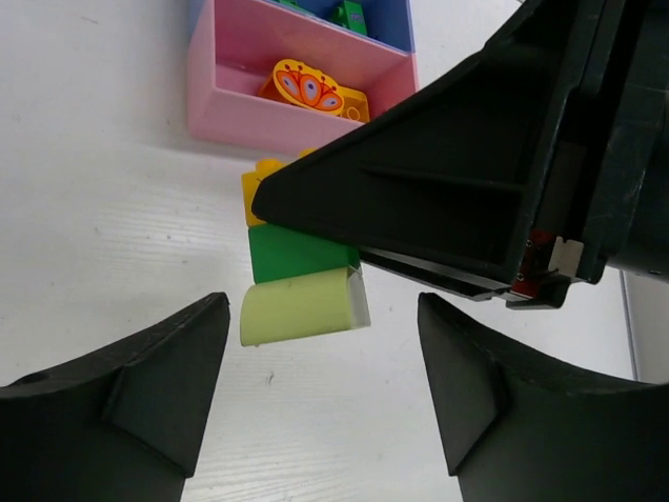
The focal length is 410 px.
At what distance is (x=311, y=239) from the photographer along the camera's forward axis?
128mm

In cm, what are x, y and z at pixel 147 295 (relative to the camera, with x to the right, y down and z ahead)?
(-12.3, 2.9, 27.0)

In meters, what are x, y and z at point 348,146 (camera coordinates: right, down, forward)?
(0.004, -0.032, 0.126)

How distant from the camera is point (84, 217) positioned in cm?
25.9

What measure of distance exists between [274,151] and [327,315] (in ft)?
0.815

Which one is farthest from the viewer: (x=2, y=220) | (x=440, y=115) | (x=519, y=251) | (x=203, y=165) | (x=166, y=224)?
(x=203, y=165)

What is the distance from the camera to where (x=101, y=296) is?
256 millimetres

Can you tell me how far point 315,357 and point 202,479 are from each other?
114mm

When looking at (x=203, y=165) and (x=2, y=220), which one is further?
(x=203, y=165)

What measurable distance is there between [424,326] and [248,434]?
202 mm

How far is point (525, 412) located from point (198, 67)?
11.29 inches

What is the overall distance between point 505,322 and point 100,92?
433 millimetres

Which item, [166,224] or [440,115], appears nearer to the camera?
[440,115]

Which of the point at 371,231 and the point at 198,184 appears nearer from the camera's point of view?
the point at 371,231

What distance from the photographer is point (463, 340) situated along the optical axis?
9.8 centimetres

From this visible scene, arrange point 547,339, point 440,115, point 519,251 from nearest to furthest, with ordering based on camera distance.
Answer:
point 519,251
point 440,115
point 547,339

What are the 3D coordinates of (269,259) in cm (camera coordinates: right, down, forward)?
(-2.0, 0.3, 13.0)

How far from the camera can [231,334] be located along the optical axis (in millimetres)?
295

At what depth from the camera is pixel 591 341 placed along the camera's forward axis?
1.773ft

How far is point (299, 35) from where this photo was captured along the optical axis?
0.305 metres

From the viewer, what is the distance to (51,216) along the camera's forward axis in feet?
0.820

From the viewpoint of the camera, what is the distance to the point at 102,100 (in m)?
0.278

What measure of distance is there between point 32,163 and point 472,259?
26.9cm
